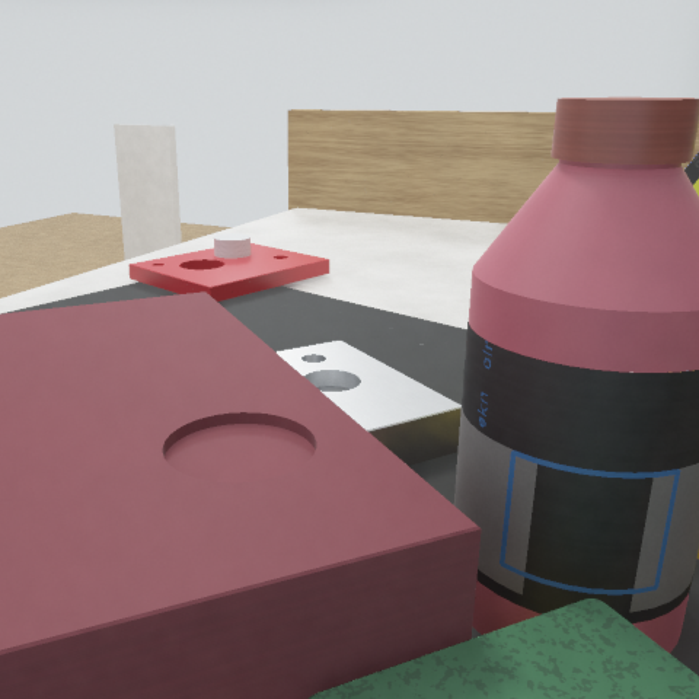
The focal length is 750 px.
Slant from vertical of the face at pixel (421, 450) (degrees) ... 0
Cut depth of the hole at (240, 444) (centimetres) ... 0.3
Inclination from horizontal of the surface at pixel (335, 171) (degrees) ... 90
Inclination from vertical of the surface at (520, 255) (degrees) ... 34
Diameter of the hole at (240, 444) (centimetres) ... 3.8
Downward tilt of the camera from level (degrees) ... 20
